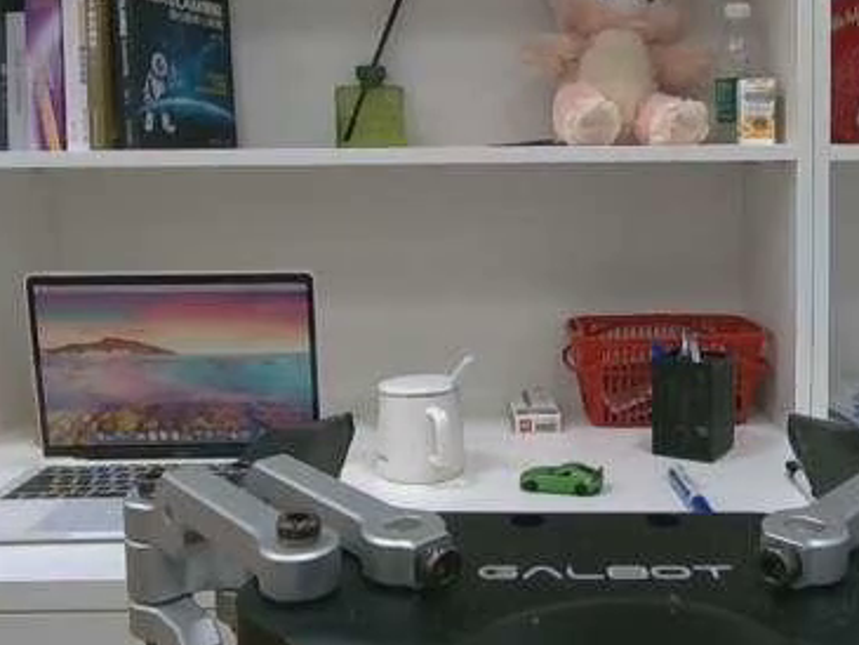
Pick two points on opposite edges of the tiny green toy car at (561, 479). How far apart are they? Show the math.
True size ≈ 8.2 cm
Edges: (521, 479), (603, 479)
Apparent size = 603 − 521 = 82 px
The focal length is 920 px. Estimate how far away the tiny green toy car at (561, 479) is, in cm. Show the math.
Depth = focal length × true size / apparent size = 920 × 8.2 / 82 = 92.0 cm
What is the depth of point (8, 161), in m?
1.035
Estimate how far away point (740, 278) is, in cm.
129.8
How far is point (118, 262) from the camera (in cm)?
127.7
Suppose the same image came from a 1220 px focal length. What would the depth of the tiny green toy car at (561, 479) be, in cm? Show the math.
Depth = focal length × true size / apparent size = 1220 × 8.2 / 82 = 122.0 cm
